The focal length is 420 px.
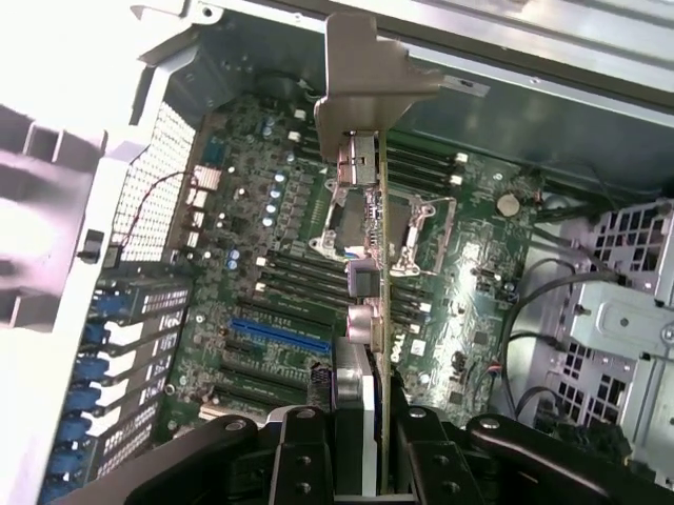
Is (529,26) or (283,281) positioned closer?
(283,281)

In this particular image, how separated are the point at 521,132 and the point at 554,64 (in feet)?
0.267

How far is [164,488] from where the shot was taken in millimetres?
81

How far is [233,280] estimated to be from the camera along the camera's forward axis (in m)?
0.377

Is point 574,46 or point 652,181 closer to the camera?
point 652,181

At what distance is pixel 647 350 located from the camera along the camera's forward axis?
0.969ft

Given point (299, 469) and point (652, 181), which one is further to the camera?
point (652, 181)

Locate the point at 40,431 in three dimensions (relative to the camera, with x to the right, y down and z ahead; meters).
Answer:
(-0.163, 0.096, 0.226)

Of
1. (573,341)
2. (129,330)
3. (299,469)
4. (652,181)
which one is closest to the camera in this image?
(299,469)

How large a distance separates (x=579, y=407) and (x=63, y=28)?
59.1cm

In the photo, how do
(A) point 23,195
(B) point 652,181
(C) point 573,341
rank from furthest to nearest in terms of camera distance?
(A) point 23,195
(B) point 652,181
(C) point 573,341

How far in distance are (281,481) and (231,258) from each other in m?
0.312

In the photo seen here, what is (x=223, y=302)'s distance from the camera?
37.7cm

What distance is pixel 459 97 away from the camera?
284 millimetres

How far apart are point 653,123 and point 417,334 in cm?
22.8

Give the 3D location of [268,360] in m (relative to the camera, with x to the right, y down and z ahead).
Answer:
(-0.061, 0.093, 0.375)

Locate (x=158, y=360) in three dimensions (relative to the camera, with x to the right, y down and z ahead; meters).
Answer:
(-0.147, 0.085, 0.341)

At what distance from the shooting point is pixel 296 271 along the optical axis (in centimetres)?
37.4

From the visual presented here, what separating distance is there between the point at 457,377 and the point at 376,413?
279mm

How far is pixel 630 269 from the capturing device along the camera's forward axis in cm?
32.8

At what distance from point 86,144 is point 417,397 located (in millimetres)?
385

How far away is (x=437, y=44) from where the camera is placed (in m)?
0.230

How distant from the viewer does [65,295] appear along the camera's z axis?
227 mm
